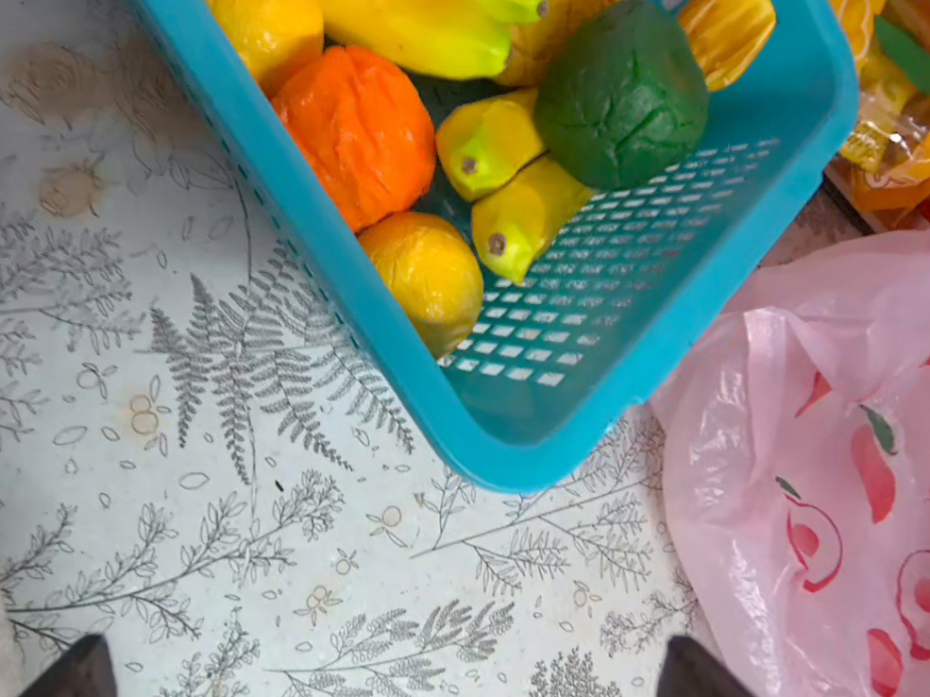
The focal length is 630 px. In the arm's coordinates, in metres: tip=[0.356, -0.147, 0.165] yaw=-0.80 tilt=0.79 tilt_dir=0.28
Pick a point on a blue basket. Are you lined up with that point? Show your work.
Blue basket: at (814, 105)
Going straight down, the gripper lands at: (201, 540)
Error right in the picture ≈ 0.225 m
Error up in the picture ≈ 0.160 m
Picture right, in the arm's axes = (cos(yaw), sin(yaw)) = (cos(-0.80), sin(-0.80)) = (0.697, -0.717)
Picture up, in the arm's axes = (-sin(yaw), cos(yaw)) = (0.717, 0.697)
Move = error right * picture right + error up * picture up = 0.225 * (0.697, -0.717) + 0.160 * (0.717, 0.697) = (0.272, -0.050) m
New position = tip + move = (0.356, -0.147) + (0.272, -0.050) = (0.628, -0.197) m
Distance to move = sqrt(0.272^2 + (-0.050)^2) = 0.277 m
Lined up (within 0.02 m)? 0.277 >= 0.02, so no
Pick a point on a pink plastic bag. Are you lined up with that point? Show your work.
Pink plastic bag: at (885, 479)
Going straight down, the gripper lands at: (201, 540)
Error right in the picture ≈ 0.387 m
Error up in the picture ≈ 0.011 m
Picture right, in the arm's axes = (cos(yaw), sin(yaw)) = (cos(-0.80), sin(-0.80)) = (0.697, -0.717)
Picture up, in the arm's axes = (-sin(yaw), cos(yaw)) = (0.717, 0.697)
Move = error right * picture right + error up * picture up = 0.387 * (0.697, -0.717) + 0.011 * (0.717, 0.697) = (0.278, -0.270) m
New position = tip + move = (0.356, -0.147) + (0.278, -0.270) = (0.634, -0.417) m
Distance to move = sqrt(0.278^2 + (-0.270)^2) = 0.388 m
Lined up (within 0.02 m)? 0.388 >= 0.02, so no
